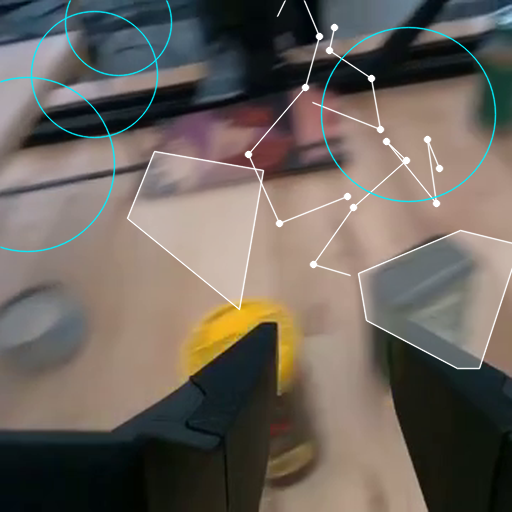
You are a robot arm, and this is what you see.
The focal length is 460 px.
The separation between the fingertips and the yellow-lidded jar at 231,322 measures 10 centimetres.
